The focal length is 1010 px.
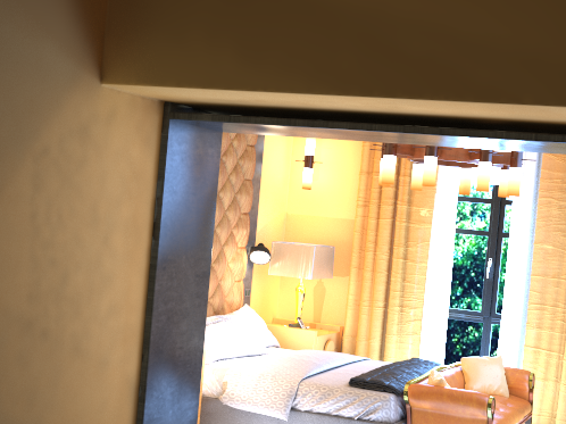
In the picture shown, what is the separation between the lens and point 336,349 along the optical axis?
9.32m

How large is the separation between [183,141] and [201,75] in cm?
90

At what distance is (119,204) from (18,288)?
2.62ft

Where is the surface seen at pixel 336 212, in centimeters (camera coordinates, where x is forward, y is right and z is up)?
(951, 51, 0)

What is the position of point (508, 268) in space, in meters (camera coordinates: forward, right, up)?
(8.70, 1.98, -0.50)

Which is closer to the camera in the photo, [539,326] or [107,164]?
[107,164]

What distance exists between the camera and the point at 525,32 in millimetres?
4033

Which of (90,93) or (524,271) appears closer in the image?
(90,93)

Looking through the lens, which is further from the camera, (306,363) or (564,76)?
(306,363)

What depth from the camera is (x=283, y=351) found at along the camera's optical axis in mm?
8458

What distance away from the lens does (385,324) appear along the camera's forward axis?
9122 mm

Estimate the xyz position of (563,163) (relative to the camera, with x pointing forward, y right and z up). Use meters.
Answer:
(8.48, 2.40, 0.42)

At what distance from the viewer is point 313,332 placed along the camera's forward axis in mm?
8800

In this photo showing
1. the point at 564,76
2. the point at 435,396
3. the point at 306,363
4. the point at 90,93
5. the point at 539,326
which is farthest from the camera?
the point at 539,326

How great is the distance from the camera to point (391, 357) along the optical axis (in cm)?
899

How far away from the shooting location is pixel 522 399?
25.6 feet

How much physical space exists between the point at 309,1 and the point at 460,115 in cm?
86

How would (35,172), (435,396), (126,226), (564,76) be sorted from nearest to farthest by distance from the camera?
(564,76), (35,172), (126,226), (435,396)

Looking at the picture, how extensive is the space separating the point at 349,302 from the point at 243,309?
1.08 metres

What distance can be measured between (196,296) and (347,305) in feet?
12.0

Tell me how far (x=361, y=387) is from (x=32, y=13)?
3543mm

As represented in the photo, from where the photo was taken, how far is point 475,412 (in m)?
6.52

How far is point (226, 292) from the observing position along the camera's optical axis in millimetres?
8585
